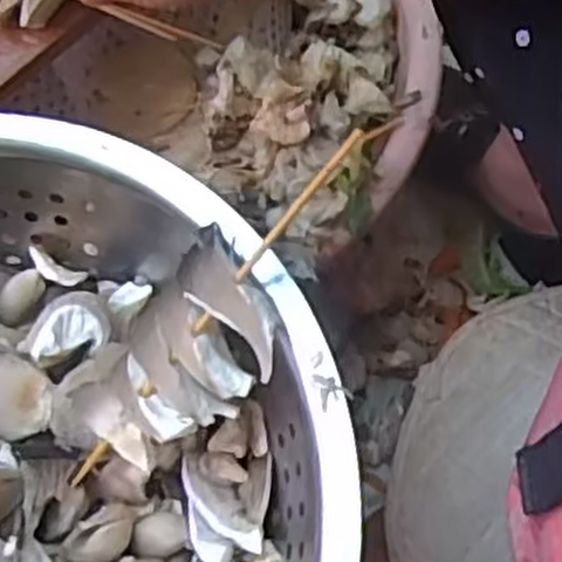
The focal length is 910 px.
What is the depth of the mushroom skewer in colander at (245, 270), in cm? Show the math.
Edges: (391, 117), (72, 482)
Actual span ≈ 22.1 cm
Span in the image = √((391 - 72)² + (482 - 117)²) = 485 px
Depth = focal length · actual span / span in the image = 910 · 22.1 / 485 = 41.5 cm
